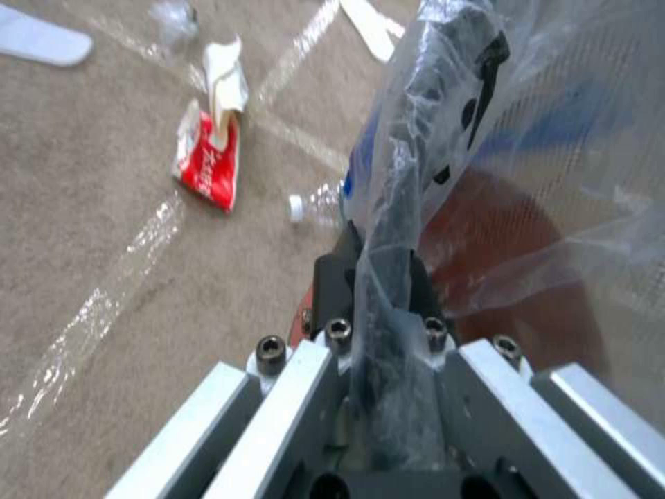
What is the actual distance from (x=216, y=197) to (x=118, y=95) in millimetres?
263

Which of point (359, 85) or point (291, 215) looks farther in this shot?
point (359, 85)

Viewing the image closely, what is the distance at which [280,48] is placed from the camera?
31.52 inches

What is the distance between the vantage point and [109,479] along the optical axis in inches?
13.73

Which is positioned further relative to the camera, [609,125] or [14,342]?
[14,342]

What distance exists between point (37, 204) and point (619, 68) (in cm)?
62.2

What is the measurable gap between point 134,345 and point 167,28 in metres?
0.493

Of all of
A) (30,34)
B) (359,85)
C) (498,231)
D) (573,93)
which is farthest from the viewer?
(359,85)

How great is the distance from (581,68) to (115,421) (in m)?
0.462

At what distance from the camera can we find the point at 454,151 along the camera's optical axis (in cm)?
12.9

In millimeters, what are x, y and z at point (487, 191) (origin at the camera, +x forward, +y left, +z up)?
(177, -81, 22)

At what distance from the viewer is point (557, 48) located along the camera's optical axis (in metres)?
0.136

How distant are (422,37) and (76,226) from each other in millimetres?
523

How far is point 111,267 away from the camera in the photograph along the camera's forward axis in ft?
1.476

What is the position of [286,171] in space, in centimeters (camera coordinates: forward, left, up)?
(61.8, 8.5, 10.6)

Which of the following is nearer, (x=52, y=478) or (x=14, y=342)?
(x=52, y=478)

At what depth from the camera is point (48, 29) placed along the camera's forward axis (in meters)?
0.621

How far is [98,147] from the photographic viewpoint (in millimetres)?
534

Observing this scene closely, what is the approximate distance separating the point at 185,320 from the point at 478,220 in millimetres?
385

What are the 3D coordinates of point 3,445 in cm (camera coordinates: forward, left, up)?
(33.8, 33.3, -14.9)

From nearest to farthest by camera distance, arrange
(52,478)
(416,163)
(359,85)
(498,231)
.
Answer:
(416,163)
(498,231)
(52,478)
(359,85)

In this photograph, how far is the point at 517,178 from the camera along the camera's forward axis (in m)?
0.173

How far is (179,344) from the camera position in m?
0.427
